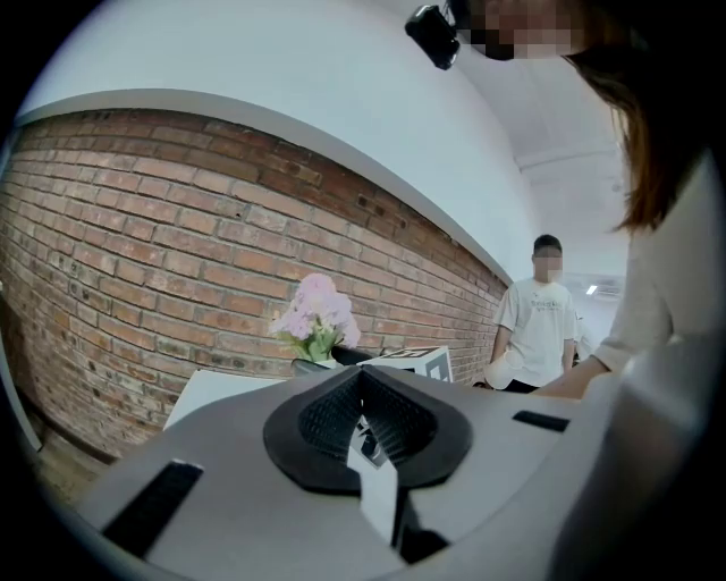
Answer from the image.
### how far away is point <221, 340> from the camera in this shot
roughly 0.377 metres

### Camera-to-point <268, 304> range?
roughly 0.436 metres

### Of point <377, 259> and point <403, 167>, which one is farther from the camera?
point <377, 259>

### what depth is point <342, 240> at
roughly 0.527 metres

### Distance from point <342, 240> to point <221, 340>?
roughly 0.459 metres

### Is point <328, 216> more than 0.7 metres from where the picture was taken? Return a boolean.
false

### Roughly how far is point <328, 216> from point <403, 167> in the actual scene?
roughly 0.271 metres

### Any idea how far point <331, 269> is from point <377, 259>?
roughly 0.172 metres

